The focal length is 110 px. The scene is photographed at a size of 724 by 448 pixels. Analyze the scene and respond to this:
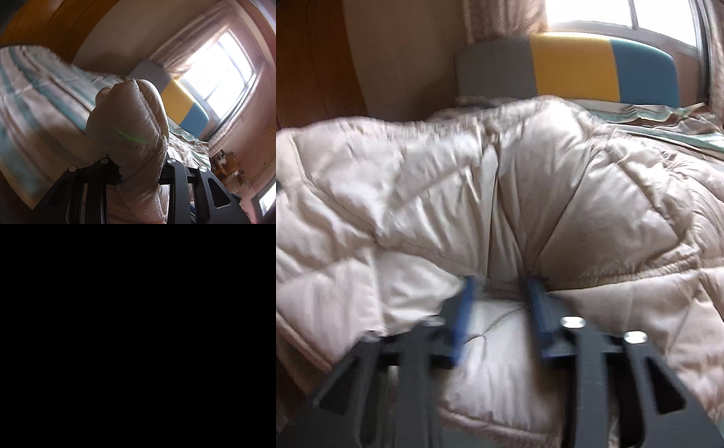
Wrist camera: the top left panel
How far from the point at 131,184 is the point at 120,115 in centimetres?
5.5

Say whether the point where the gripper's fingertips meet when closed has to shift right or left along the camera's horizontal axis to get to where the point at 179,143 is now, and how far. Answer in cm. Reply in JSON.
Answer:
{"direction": "right", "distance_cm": 34.5}

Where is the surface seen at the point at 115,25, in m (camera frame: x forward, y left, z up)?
(1.091, 0.333, 1.269)

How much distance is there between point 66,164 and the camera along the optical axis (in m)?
0.15

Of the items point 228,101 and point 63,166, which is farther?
point 228,101

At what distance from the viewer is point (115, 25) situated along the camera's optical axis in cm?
108.6

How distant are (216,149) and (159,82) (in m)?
1.36

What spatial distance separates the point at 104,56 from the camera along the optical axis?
1.27m

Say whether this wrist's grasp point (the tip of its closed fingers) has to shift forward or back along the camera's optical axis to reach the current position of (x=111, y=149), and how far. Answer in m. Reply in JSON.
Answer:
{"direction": "back", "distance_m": 0.048}

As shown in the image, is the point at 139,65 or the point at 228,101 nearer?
the point at 139,65

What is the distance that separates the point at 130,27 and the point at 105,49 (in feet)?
1.54

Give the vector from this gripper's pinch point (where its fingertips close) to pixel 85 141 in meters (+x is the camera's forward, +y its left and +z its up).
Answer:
(0.101, 0.129, -0.029)

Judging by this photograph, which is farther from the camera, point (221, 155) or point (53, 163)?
point (221, 155)

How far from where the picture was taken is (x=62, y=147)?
172 mm

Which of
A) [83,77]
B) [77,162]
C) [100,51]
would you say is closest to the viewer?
[77,162]

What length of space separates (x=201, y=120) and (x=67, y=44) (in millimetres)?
2010

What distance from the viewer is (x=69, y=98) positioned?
29.3cm

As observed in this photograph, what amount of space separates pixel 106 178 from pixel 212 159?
1986 mm

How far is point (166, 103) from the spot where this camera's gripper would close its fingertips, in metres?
1.01

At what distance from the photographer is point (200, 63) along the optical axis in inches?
47.32

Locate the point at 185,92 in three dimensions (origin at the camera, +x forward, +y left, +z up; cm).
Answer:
(110.7, -53.4, 26.1)

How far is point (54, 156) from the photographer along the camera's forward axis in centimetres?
14.4

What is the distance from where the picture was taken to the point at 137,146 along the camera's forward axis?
7.4 centimetres

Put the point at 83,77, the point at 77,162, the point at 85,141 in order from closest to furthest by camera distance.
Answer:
1. the point at 77,162
2. the point at 85,141
3. the point at 83,77

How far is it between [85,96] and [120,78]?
63.0cm

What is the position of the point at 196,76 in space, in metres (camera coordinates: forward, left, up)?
(1.287, -0.836, 0.550)

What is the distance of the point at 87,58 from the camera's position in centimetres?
131.0
